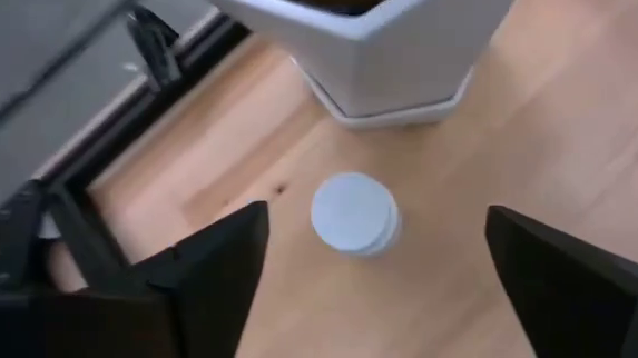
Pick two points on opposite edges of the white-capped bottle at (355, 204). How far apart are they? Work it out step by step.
True span ≈ 3.8 cm
Edge pixels: (355, 172), (355, 254)
Apparent span = 254 − 172 = 82 px
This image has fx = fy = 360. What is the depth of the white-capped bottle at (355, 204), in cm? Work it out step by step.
Depth = focal length × true span ÷ apparent span = 360 × 3.8 ÷ 82 = 16.7 cm
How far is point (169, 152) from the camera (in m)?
0.28
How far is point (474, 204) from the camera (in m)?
0.22
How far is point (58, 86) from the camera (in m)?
1.64
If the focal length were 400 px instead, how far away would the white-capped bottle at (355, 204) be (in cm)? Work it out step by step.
Depth = focal length × true span ÷ apparent span = 400 × 3.8 ÷ 82 = 18.5 cm
